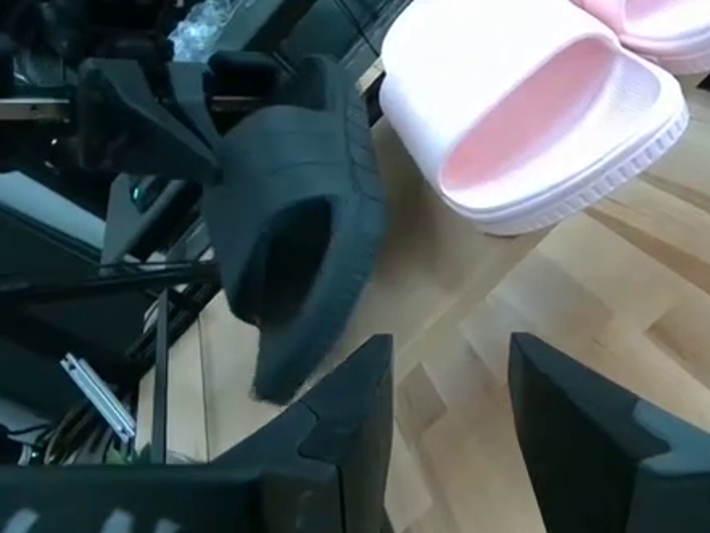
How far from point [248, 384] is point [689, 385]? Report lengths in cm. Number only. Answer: 25.5
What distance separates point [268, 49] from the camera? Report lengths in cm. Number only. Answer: 105.5
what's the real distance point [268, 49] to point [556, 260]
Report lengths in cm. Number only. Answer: 85.4
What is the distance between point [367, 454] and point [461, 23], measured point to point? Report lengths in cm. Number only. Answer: 21.1
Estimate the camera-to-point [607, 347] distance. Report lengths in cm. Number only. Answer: 32.4
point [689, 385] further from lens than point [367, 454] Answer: yes
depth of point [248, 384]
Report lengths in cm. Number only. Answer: 31.8
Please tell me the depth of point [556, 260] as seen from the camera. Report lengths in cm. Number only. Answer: 39.2
